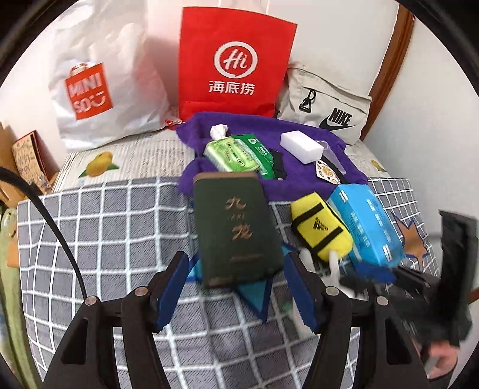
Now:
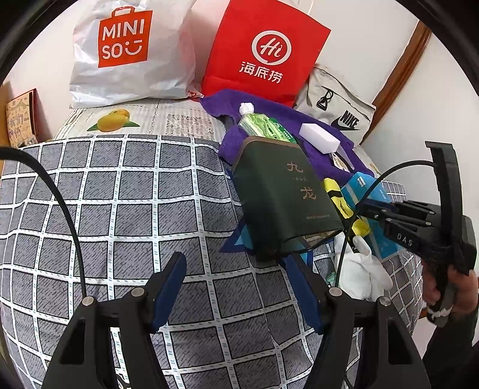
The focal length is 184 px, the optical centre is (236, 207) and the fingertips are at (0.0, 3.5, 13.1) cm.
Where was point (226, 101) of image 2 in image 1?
[193, 131]
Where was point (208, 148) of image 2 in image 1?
[171, 185]
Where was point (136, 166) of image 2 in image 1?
[113, 211]
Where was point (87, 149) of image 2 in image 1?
[77, 200]
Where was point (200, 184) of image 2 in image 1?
[161, 224]
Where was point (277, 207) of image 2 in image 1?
[205, 250]
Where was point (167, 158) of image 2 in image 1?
[136, 202]
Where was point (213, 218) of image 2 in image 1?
[170, 254]
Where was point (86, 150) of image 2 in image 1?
[76, 201]
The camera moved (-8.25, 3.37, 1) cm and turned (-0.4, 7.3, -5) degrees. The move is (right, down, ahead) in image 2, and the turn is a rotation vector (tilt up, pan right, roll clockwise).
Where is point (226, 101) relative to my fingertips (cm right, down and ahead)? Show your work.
Match in image 1: (193, 131)
Lens distortion: large, but it has little effect on this depth
With the camera's turn undone = (193, 131) rotated by (0.4, -7.3, 5) degrees = (174, 122)
Disparity in x = 174 − 226 = -52 px
Pixels from centre = 174 − 236 = -62 px
Depth = (focal length × move right − pixels from centre × move ahead) / disparity = (184 × (-8.25) − (-62) × 1) / (-52) = (-1518 − (-62)) / (-52) = -1456 / (-52) = 28.0 cm
Right of the camera ≈ -1.7 cm
Down from the camera ≈ -18.3 cm
Offset = (right, down, depth) − fingertips = (-1.7, -18.3, 28.0) − (0.0, 3.5, 13.1) = (-1.7, -21.8, 14.9) cm
Between the fingers? no
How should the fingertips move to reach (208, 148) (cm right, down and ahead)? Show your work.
Match in image 1: (171, 185)
Lens distortion: small
With the camera's turn undone = (171, 185) rotated by (0.4, -7.3, 5) degrees = (146, 175)
Disparity in x = 146 − 208 = -62 px
Pixels from centre = 146 − 236 = -90 px
Depth = (focal length × move right − pixels from centre × move ahead) / disparity = (184 × (-8.25) − (-90) × 1) / (-62) = (-1518 − (-90)) / (-62) = -1428 / (-62) = 23.0 cm
Right of the camera ≈ -3.7 cm
Down from the camera ≈ -7.8 cm
Offset = (right, down, depth) − fingertips = (-3.7, -7.8, 23.0) − (0.0, 3.5, 13.1) = (-3.7, -11.3, 9.9) cm
Between the fingers? no
